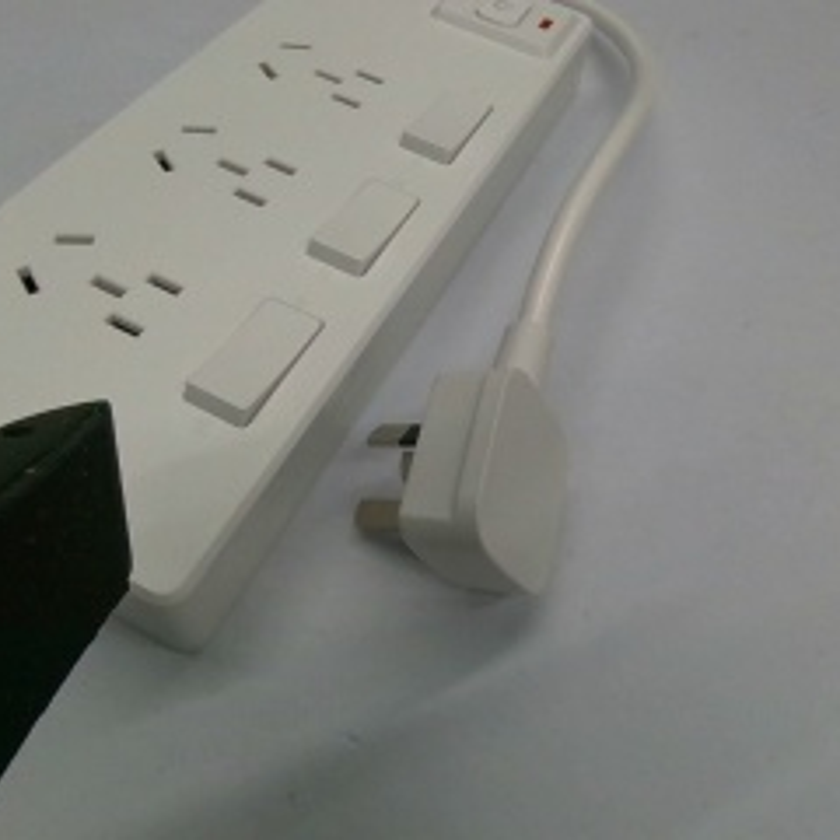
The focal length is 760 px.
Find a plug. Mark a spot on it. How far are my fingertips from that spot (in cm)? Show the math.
Where the fingertips would meet: at (510, 463), depth ≈ 11.2 cm
Plug: at (474, 516), depth ≈ 12.5 cm
Forward = object depth - fingertip depth = 12.5 - 11.2 = 1.3 cm
Right of the fingertips ≈ -0.5 cm
Down from the fingertips ≈ 0.9 cm
Total distance = sqrt(forward^2 + right^2 + down^2) = sqrt(1.3^2 + (-0.5)^2 + 0.9^2) = 1.7 cm
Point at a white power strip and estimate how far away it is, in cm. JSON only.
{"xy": [201, 281], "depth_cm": 15.6}
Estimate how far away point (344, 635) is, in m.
0.144
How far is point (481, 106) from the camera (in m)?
0.199
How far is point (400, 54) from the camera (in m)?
0.209
